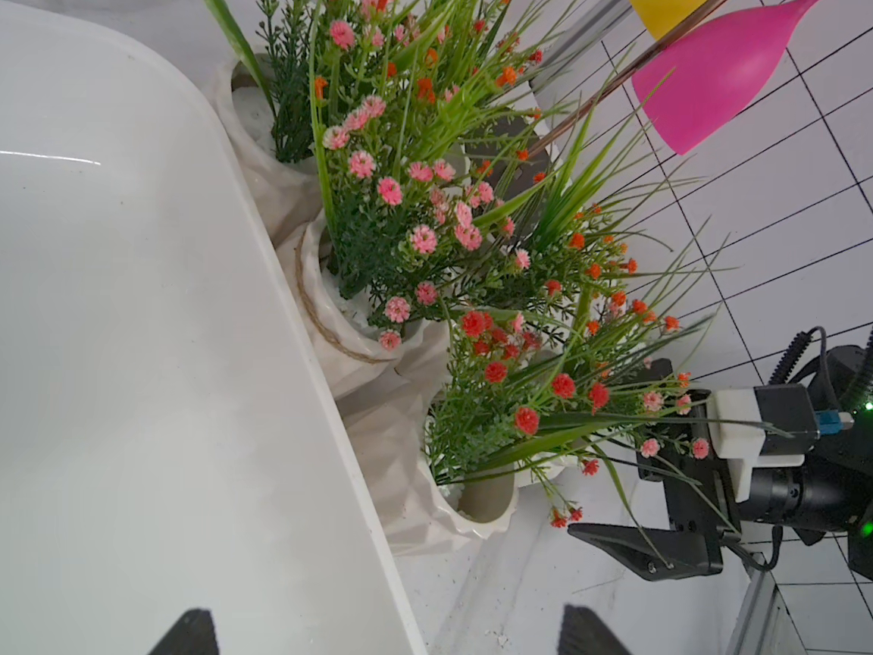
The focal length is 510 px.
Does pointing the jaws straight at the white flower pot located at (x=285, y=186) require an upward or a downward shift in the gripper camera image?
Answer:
In the camera picture, the jaws need to travel toward the white flower pot located at (x=285, y=186) by going up.
